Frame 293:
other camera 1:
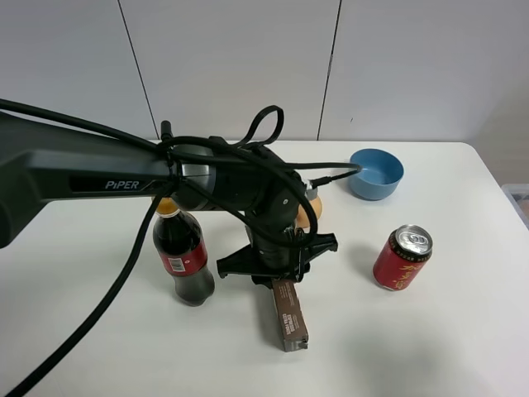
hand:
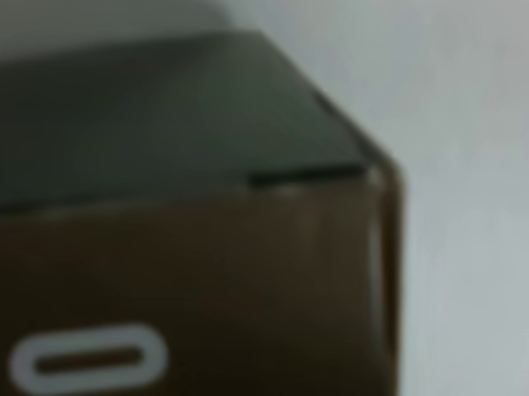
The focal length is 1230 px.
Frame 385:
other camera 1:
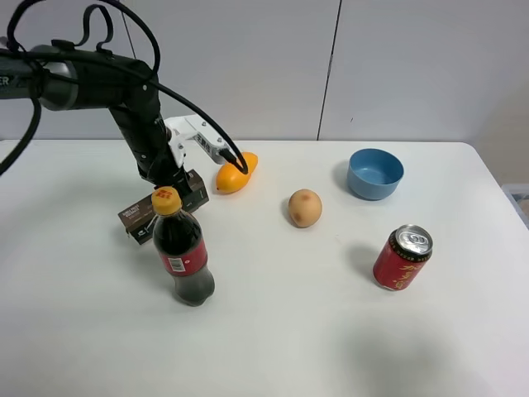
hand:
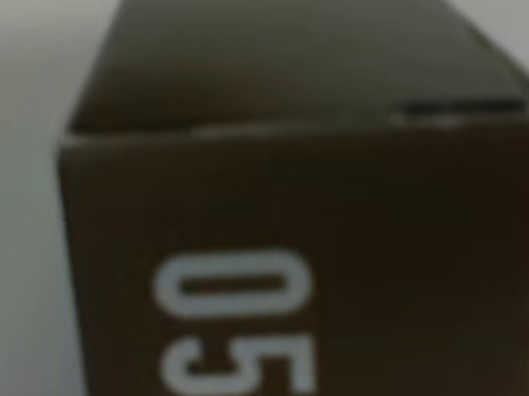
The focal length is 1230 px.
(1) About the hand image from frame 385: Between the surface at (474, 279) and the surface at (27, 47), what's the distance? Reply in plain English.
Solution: Estimated: 11.6 cm.
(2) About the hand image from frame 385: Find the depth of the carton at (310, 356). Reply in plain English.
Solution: It's roughly 8.1 cm from the lens.
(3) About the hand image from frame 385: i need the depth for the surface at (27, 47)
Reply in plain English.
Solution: I'd estimate 18.1 cm.
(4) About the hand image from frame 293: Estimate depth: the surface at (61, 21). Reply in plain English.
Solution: It's roughly 12.5 cm from the lens.
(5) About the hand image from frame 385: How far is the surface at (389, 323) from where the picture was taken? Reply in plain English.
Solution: I'd say 8.1 cm.
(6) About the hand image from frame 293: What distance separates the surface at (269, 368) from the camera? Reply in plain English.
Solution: Roughly 7.6 cm.
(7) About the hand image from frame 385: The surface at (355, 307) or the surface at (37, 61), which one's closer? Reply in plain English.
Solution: The surface at (355, 307) is closest.
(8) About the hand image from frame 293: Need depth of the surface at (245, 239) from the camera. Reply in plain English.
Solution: 7.3 cm from the camera.
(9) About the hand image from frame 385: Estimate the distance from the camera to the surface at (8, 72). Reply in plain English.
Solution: It's roughly 18.2 cm from the lens.
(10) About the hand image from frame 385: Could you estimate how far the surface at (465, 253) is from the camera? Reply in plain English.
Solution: The camera is 7.9 cm from the surface at (465, 253).
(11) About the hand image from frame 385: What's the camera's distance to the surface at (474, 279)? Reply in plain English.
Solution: The depth is 8.0 cm.
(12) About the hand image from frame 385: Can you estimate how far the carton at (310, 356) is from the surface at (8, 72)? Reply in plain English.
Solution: Around 11.3 cm.
